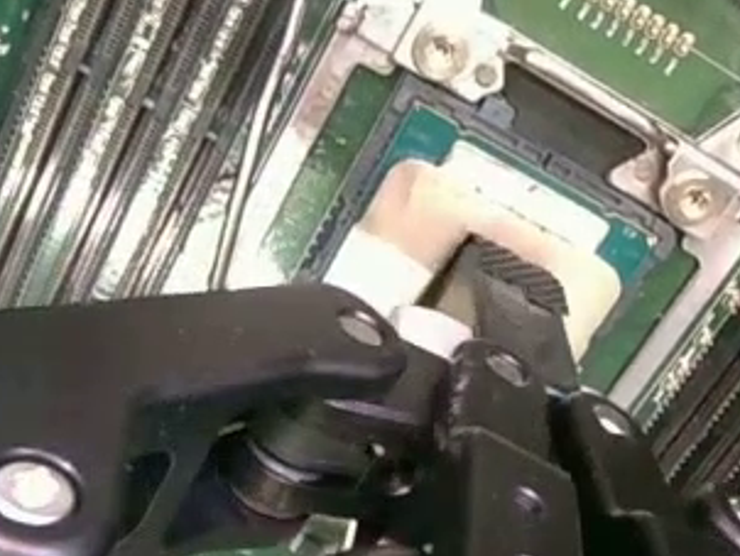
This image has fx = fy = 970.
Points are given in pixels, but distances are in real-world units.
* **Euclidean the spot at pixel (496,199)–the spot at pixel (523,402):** 4 centimeters
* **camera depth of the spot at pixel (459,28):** 15 centimeters
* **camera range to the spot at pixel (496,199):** 15 centimeters
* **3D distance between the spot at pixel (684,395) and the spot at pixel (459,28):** 8 centimeters
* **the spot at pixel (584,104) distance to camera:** 15 centimeters
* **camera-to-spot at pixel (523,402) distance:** 12 centimeters
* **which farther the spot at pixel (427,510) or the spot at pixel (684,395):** the spot at pixel (684,395)
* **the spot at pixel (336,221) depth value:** 16 centimeters
